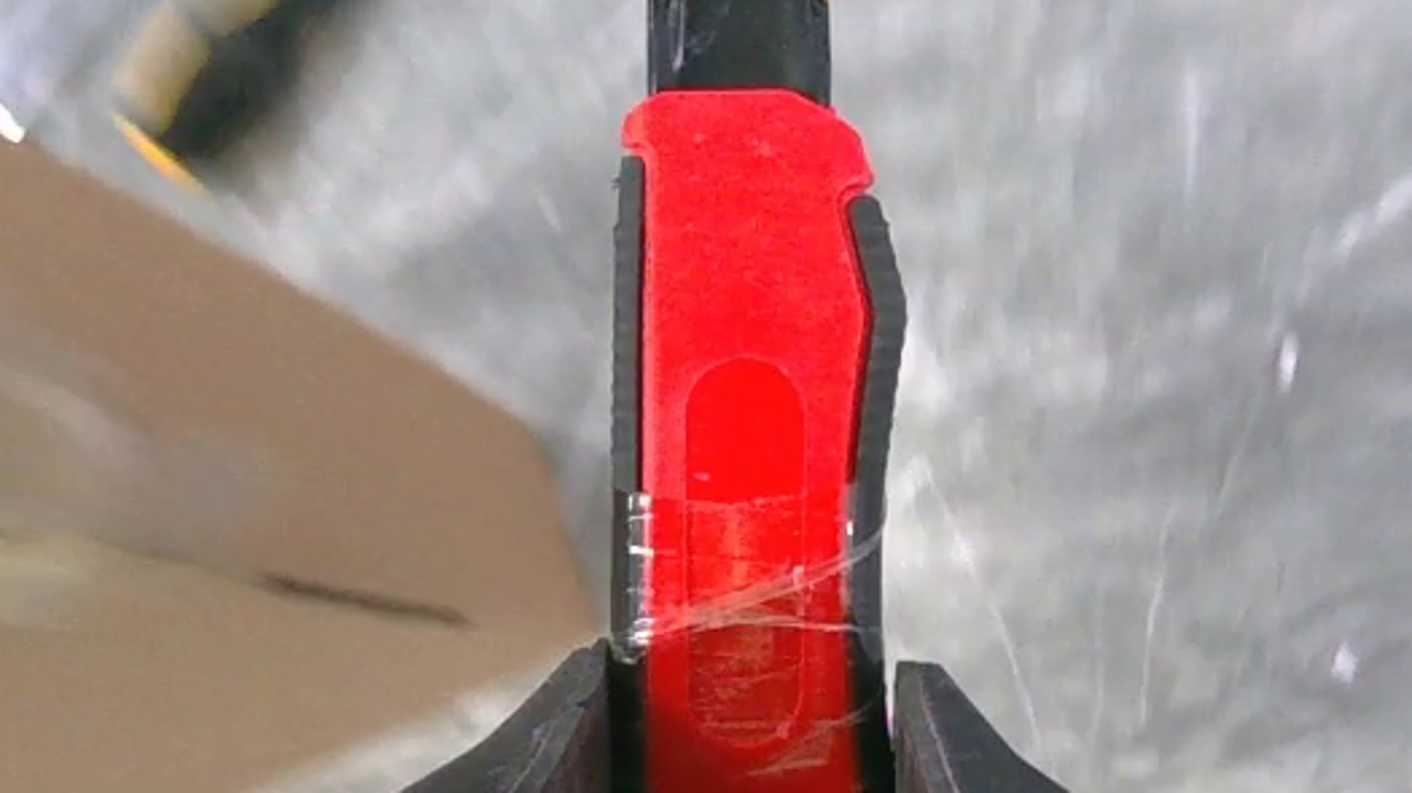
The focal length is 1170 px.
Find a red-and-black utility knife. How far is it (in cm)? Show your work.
Position in the image: (757, 264)
Edges: (618, 546), (877, 545)
Apparent span = sqrt((877 - 618)^2 + (546 - 545)^2) = 259 px
Actual span: about 2.9 cm
Distance from the camera = focal length * actual span / apparent span = 1170 * 2.9 / 259 = 13.1 cm
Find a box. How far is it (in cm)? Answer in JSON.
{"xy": [108, 538], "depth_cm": 14.2}
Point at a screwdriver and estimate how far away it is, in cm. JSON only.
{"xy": [211, 73], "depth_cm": 30.9}
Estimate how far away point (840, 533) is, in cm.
12.9
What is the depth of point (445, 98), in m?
0.32
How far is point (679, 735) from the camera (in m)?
0.13
